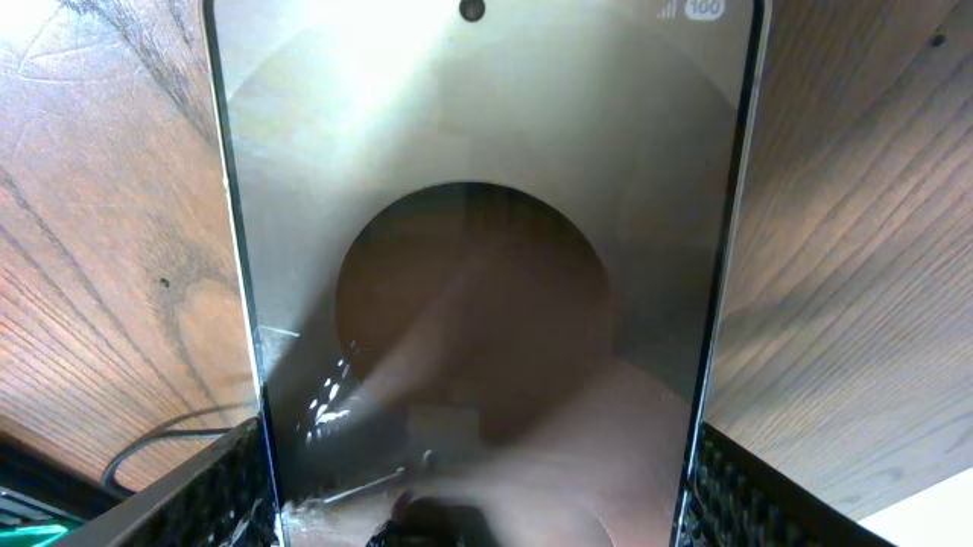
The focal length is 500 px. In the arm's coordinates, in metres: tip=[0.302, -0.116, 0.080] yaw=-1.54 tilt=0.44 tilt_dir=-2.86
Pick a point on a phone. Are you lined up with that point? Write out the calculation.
Phone: at (484, 146)
Going straight down, the gripper lands at: (485, 448)
Offset right in the image: about 0.003 m
Offset up in the image: about 0.050 m
Image right, in the arm's axes = (cos(yaw), sin(yaw)) = (cos(-1.54), sin(-1.54)) = (0.031, -1.000)
Image up, in the arm's axes = (-sin(yaw), cos(yaw)) = (1.000, 0.031)
Move = offset right * image right + offset up * image up = 0.003 * (0.031, -1.000) + 0.050 * (1.000, 0.031) = (0.050, -0.001) m
Goal = tip + move = (0.302, -0.116) + (0.050, -0.001) = (0.352, -0.117) m
Length of the move = sqrt(0.050^2 + (-0.001)^2) = 0.050 m
Lined up (within 0.02 m)? 0.050 >= 0.02, so no
